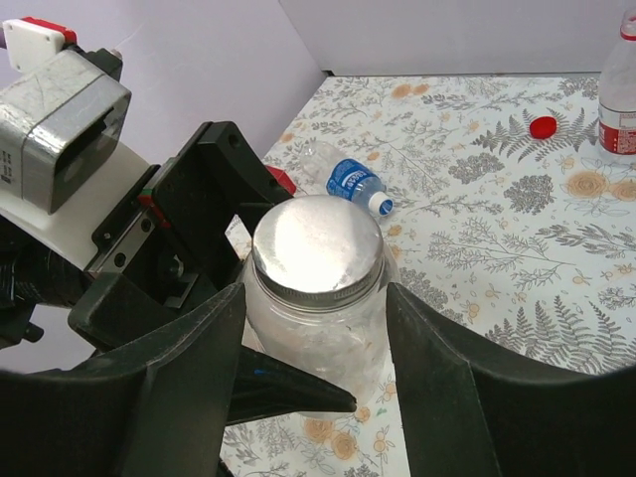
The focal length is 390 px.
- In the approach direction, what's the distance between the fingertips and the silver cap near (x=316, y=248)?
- roughly 0.016 meters
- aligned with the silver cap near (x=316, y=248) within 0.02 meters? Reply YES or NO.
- YES
